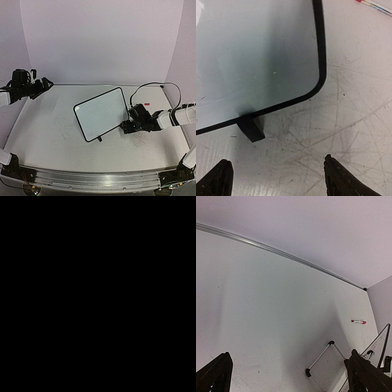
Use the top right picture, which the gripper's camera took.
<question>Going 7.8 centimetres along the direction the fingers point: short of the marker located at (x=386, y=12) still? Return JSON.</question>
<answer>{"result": true}</answer>
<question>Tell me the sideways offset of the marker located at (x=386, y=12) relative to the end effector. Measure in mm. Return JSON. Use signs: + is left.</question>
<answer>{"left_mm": -173}</answer>
